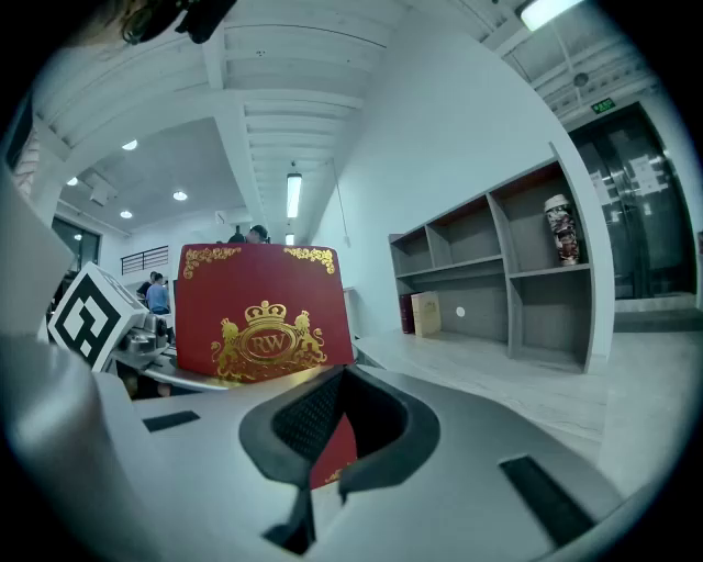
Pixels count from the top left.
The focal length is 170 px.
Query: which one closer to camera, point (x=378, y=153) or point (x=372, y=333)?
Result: point (x=378, y=153)
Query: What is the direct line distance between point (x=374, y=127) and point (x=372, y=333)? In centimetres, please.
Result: 190.5 centimetres
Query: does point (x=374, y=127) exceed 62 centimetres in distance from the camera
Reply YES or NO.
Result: YES
